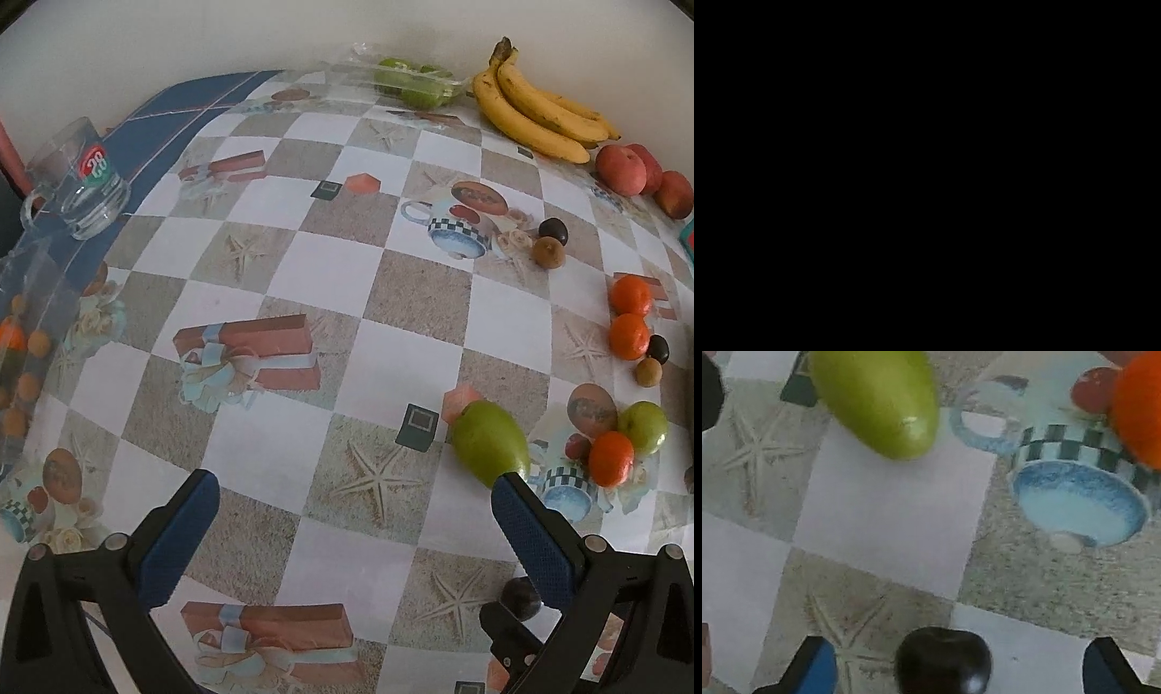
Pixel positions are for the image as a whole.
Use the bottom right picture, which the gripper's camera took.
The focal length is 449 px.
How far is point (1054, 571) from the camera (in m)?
0.138
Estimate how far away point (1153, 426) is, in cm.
11.1
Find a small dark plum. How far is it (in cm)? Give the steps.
Pixel: (945, 673)
Endpoints: (893, 675), (991, 675)
Apparent size = 991 - 893 = 98 px
Physical size ≈ 2.8 cm
Depth = focal length · physical size / apparent size = 449 · 2.8 / 98 = 12.8 cm
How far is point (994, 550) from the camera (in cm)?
14.3
